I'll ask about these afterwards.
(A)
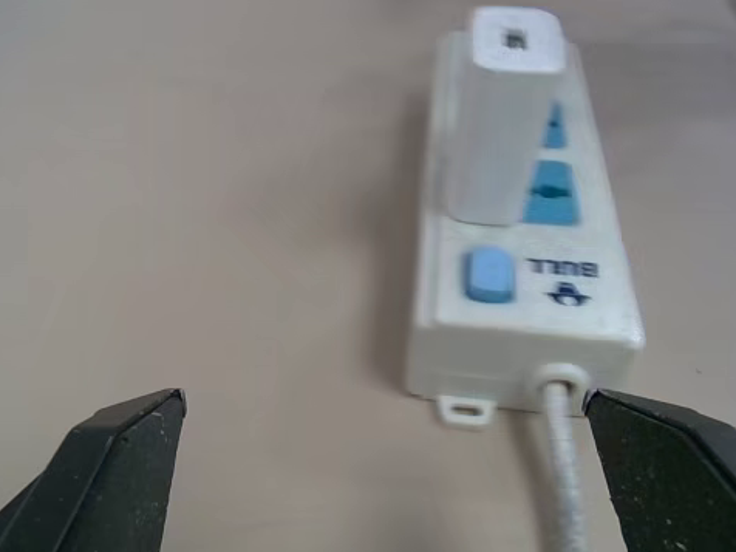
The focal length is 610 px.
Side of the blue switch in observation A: right.
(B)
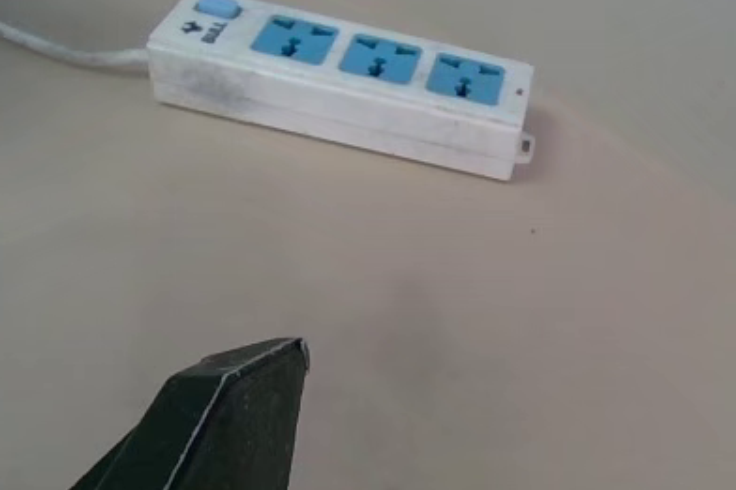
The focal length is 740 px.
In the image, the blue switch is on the left.
